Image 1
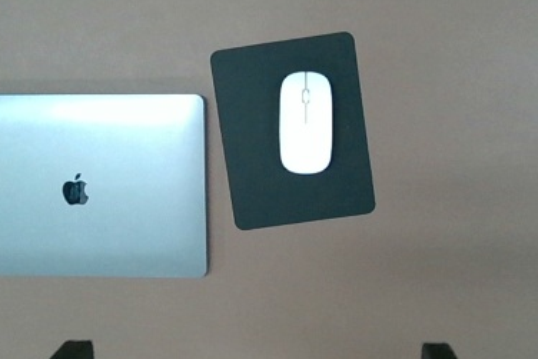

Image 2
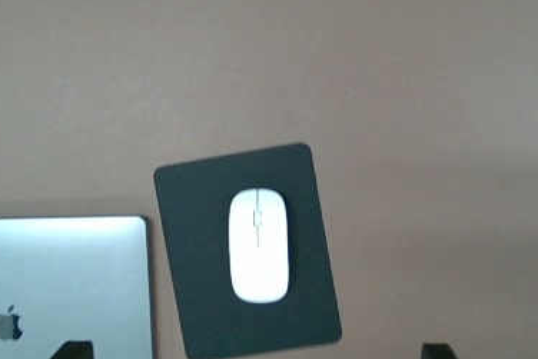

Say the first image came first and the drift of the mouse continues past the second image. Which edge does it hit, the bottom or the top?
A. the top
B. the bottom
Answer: B
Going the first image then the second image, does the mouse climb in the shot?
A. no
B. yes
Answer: A
